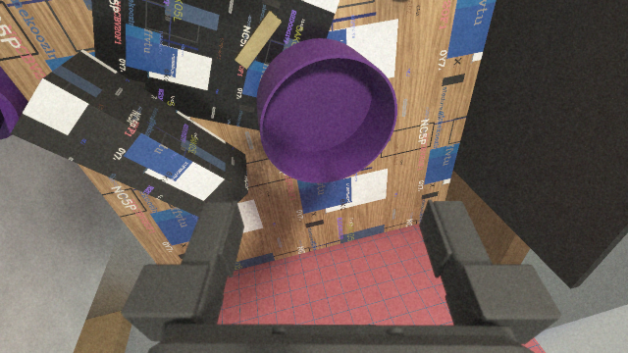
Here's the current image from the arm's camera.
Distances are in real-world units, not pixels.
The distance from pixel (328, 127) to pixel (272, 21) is 191 millimetres.
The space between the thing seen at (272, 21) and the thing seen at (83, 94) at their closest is 117 millimetres.
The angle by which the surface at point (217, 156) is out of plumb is 0°.
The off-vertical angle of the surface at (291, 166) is 1°.
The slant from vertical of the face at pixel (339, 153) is 1°.
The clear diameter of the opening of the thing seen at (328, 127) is 191 millimetres.
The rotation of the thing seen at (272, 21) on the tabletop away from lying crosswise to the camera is 47°.
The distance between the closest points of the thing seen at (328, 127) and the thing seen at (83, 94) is 53 millimetres.
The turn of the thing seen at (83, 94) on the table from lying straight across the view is 47°.
